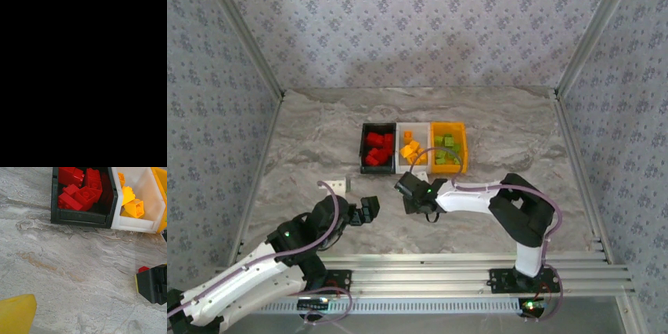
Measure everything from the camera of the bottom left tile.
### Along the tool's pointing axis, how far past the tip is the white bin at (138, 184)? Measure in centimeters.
36.5

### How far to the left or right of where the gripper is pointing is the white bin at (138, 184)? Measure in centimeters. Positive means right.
10.0

